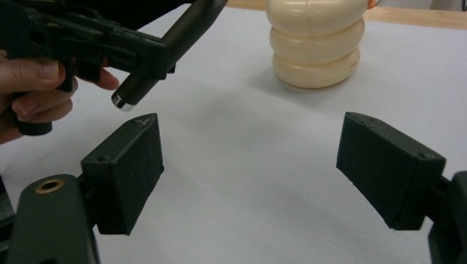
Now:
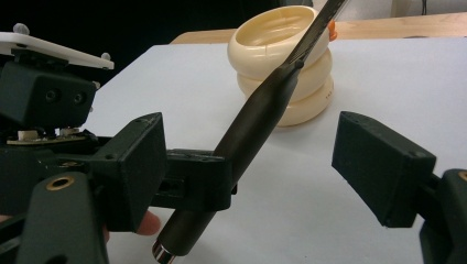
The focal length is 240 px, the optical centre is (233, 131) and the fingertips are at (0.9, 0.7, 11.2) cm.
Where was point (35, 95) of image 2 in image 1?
out of view
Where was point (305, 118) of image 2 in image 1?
[327, 82]
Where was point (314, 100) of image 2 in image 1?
[338, 66]
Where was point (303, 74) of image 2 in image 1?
[334, 36]
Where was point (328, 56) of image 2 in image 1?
[361, 26]
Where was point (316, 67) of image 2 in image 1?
[347, 33]
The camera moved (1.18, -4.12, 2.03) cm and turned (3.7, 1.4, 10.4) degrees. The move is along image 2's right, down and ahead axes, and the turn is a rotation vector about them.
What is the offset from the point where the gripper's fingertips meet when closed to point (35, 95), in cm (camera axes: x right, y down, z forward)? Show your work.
In image 1: out of view, so can't triangulate
Depth ≈ 12.7 cm
Right of the camera ≈ -10.6 cm
Down from the camera ≈ -2.0 cm
Offset = (right, down, depth) - fingertips = (-10.6, -2.0, 12.7) - (0.9, 0.7, 11.2) = (-11.5, -2.7, 1.5) cm
Between the fingers? no
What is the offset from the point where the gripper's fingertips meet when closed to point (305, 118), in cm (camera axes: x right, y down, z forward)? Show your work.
In image 1: (327, 82)
Lens distortion: small
Without the rotation = (327, 82) rotated by (-3.7, -1.4, -10.4) degrees = (310, 83)
Disparity in y = 83 - 118 = -35 px
Pixels from centre = 83 - 131 = -48 px
Depth = (focal length · move down - pixels from centre · move ahead) / disparity = (240 · (-4.12) - (-48) · 2.03) / (-35) = (-988.8 - (-97.44)) / (-35) = -891.36 / (-35) = 25.5 cm
Right of the camera = (x - centre x) · depth / focal length = (305 - 233) · 25.5 / 240 = 7.7 cm
Down from the camera = (y - centre y) · depth / focal length = (118 - 131) · 25.5 / 240 = -1.4 cm
Offset = (right, down, depth) - fingertips = (7.7, -1.4, 25.5) - (0.9, 0.7, 11.2) = (6.8, -2.1, 14.3) cm
Between the fingers? no
